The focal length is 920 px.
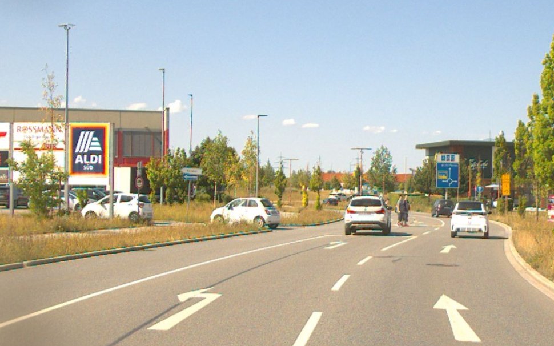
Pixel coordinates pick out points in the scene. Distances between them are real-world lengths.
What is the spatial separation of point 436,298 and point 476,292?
1.30 meters

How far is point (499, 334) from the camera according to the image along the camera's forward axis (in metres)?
10.2

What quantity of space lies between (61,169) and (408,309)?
25884 millimetres

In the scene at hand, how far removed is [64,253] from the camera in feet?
77.8

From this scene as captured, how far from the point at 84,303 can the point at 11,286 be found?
3.55 m

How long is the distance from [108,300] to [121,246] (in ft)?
45.6

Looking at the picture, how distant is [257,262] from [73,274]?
444cm

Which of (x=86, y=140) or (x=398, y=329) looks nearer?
(x=398, y=329)

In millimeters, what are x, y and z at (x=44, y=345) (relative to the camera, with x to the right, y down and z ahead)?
(-2314, 1638, 9415)

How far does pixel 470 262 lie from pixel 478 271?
2.96 m

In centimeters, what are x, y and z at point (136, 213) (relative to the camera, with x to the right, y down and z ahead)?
(-665, 184, 4481)

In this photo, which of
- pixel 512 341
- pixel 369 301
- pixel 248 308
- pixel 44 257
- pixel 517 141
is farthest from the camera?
pixel 517 141

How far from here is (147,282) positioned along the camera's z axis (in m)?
16.4

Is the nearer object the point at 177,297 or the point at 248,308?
the point at 248,308

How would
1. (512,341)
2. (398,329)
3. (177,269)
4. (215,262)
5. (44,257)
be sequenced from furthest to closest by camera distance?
(44,257)
(215,262)
(177,269)
(398,329)
(512,341)

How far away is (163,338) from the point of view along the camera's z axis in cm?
976

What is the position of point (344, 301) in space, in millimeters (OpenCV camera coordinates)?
(983, 1781, 13400)

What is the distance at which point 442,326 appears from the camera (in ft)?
35.5

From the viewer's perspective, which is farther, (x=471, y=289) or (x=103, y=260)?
(x=103, y=260)

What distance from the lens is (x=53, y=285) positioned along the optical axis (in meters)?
16.2

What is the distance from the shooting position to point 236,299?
13.4m

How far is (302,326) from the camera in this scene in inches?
419

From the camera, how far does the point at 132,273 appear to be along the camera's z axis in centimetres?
1852
